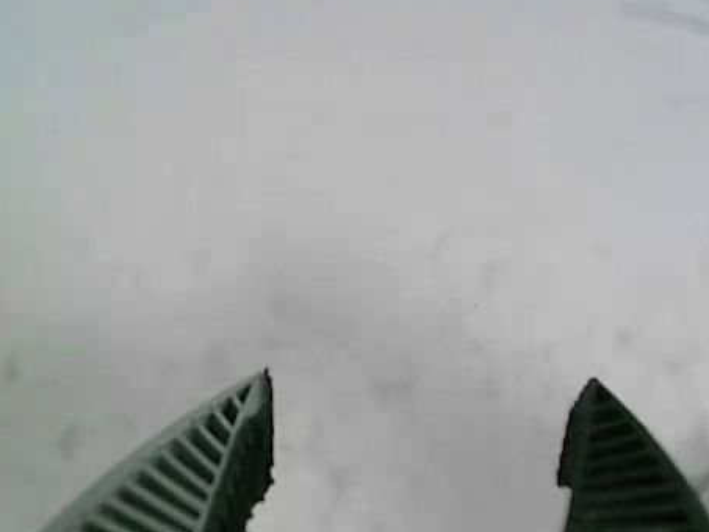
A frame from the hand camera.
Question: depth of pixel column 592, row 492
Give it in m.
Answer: Around 0.099 meters

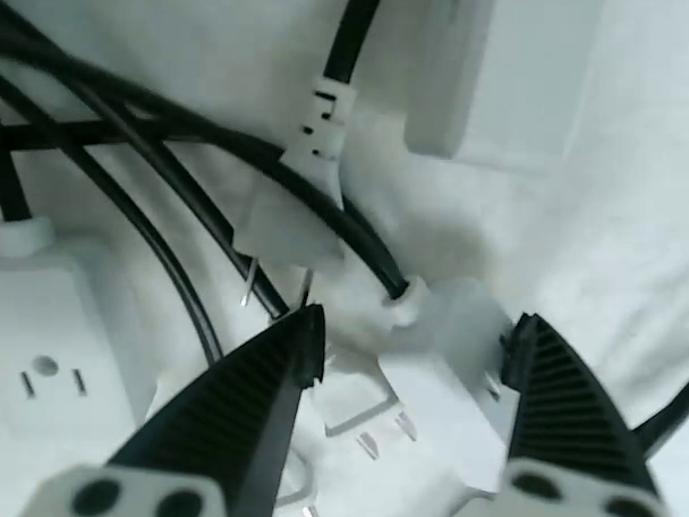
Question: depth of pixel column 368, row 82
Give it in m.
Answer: Around 0.110 meters

